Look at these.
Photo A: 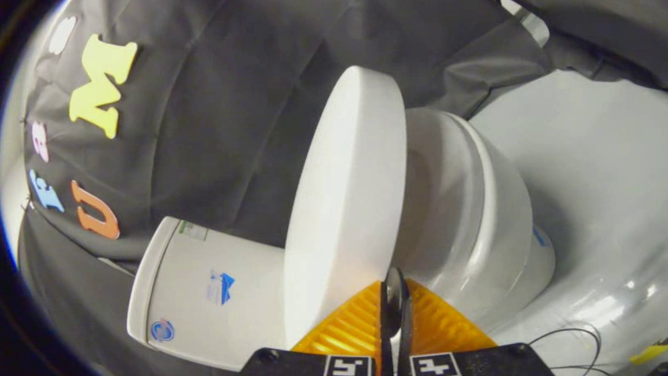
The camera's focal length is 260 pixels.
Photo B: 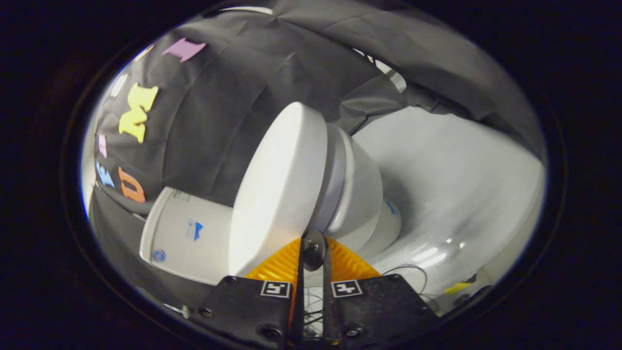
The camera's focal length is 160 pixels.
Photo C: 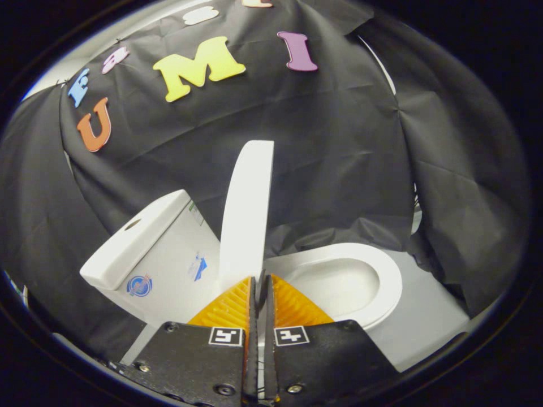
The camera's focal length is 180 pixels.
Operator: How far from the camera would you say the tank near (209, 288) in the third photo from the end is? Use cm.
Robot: 44.6 cm
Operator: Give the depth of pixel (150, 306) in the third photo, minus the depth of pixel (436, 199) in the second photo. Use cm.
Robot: -20.7 cm
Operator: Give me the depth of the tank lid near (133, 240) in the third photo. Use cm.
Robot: 22.6 cm
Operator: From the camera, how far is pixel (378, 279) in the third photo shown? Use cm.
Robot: 36.7 cm
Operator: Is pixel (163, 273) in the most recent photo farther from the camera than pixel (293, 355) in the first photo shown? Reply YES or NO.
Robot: YES
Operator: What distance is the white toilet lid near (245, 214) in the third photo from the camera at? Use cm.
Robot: 14.9 cm
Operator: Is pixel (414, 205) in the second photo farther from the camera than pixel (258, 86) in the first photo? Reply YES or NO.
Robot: NO
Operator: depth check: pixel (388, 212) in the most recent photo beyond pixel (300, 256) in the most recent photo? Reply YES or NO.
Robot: YES
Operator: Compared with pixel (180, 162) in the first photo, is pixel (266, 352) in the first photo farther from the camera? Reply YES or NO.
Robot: NO
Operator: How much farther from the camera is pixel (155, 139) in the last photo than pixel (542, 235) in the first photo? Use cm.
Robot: 29.0 cm
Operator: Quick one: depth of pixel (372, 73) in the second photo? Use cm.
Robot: 60.7 cm
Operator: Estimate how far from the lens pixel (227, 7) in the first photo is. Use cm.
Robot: 60.0 cm
